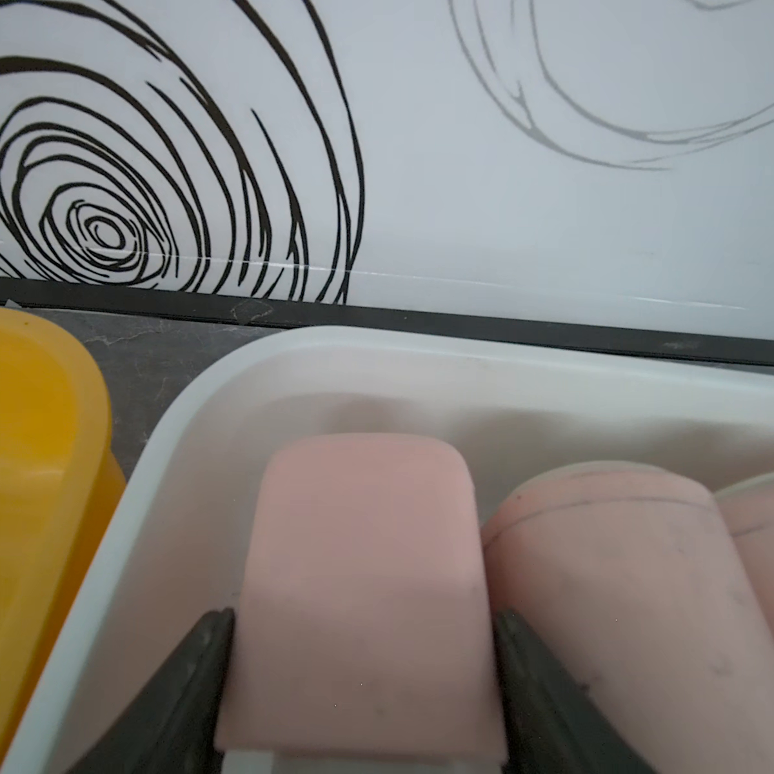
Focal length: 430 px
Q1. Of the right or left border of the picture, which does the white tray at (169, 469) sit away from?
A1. right

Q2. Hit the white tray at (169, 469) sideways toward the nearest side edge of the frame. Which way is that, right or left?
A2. left

